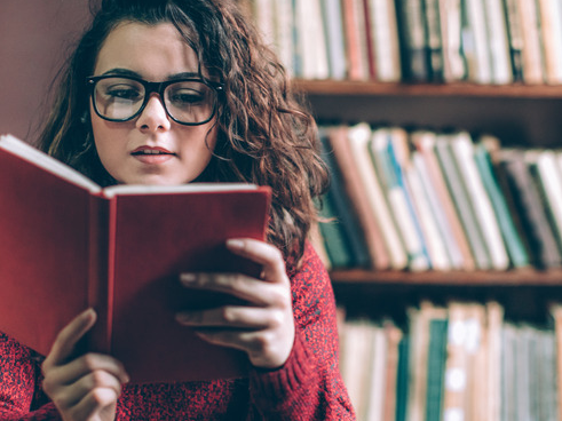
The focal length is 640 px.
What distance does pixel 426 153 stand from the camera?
4.52 ft

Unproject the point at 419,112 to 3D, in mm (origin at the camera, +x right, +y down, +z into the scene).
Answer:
(359, -254, 1640)

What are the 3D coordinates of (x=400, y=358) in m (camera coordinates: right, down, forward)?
(0.26, 0.33, 1.41)

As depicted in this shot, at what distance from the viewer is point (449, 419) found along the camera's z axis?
1408 mm

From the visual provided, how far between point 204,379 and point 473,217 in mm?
851

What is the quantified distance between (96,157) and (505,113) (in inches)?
42.1

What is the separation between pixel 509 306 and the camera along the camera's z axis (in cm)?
167

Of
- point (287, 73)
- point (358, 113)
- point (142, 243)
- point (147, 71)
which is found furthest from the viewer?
point (358, 113)

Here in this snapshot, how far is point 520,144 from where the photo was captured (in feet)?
5.36

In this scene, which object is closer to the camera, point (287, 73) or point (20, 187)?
point (20, 187)

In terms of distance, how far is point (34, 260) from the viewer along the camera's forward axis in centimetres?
67

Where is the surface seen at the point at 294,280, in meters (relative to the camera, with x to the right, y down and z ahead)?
(0.02, 0.11, 0.97)

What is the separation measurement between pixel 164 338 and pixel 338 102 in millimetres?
1085

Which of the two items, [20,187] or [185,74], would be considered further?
[185,74]

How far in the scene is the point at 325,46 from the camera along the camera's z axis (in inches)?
53.2

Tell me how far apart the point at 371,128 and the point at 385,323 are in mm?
472

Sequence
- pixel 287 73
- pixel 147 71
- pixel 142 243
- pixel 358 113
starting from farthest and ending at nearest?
pixel 358 113 → pixel 287 73 → pixel 147 71 → pixel 142 243

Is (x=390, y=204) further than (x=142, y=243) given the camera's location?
Yes

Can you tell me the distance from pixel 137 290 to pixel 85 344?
0.26 feet

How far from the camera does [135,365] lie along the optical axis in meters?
0.68

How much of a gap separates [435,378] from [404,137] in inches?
21.1

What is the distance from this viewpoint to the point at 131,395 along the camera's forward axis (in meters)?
0.95

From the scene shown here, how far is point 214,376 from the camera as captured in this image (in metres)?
0.72
